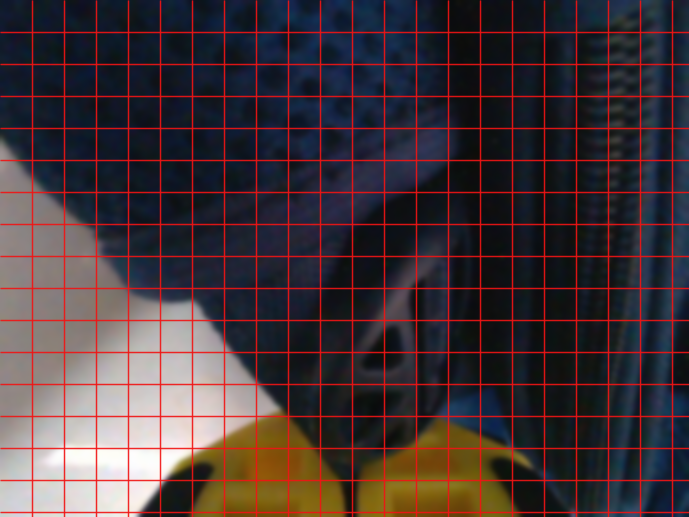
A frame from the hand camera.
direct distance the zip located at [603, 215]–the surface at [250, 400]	10.9 cm
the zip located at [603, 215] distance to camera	6.1 cm
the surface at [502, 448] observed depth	6.7 cm
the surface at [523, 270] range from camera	7.1 cm
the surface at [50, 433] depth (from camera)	10.2 cm
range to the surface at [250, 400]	13.1 cm
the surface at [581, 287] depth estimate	6.7 cm
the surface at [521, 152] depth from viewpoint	6.1 cm
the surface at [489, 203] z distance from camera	6.7 cm
